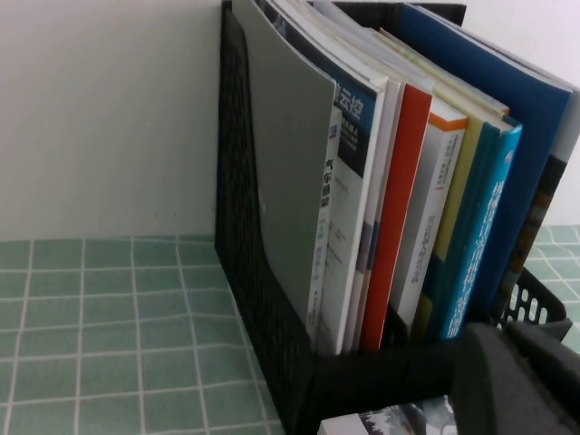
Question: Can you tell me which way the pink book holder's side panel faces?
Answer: The book holder is black rather than pink, and its tall side panel is on the left of the books.

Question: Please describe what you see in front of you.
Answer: I see a row of books and booklets standing upright and leaning a little in a black holder. The holder rests on a green surface with a grid of pale lines, with a plain light wall behind it. A dark, blurry shape is at the lower right edge of my view.

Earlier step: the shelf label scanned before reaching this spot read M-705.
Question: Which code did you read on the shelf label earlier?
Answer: The shelf label I scanned earlier read M-705.

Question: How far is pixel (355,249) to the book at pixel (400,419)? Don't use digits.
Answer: fifteen centimetres

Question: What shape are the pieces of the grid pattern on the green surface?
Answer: They are roughly square, marked out by pale lines.

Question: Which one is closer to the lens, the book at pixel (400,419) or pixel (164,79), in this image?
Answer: the book at pixel (400,419)

